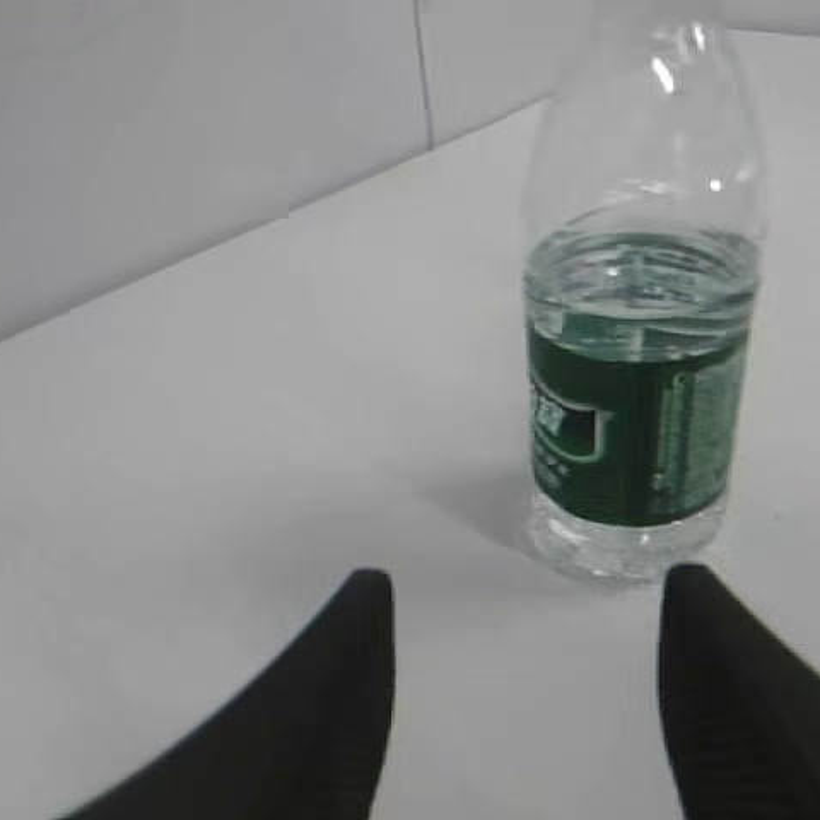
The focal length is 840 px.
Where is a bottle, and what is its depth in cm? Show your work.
Location: (643, 342)
Endpoints: (523, 292), (757, 292)
Apparent size = 757 - 523 = 234 px
Physical size ~ 5.7 cm
Depth = focal length * physical size / apparent size = 840 * 5.7 / 234 = 20.5 cm
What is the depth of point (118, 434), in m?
0.305
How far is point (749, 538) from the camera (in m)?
0.248
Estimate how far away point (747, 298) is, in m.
0.202
